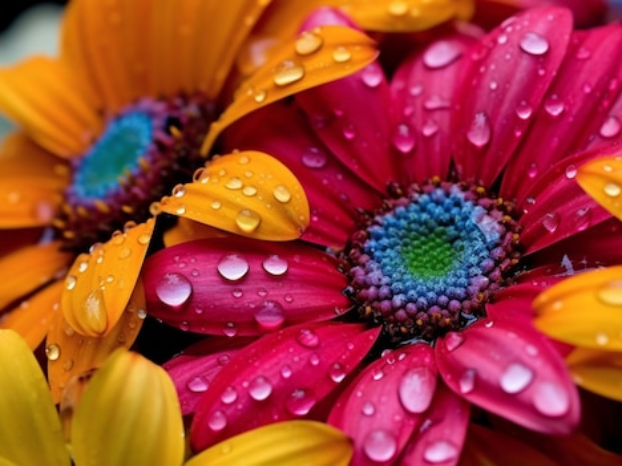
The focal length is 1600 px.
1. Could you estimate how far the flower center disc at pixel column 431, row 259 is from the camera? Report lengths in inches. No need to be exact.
Looks like 8 inches.
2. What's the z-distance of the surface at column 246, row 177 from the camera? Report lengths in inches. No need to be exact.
Somewhere near 7 inches.
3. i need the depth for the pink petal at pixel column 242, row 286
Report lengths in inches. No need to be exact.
Maybe 7 inches.
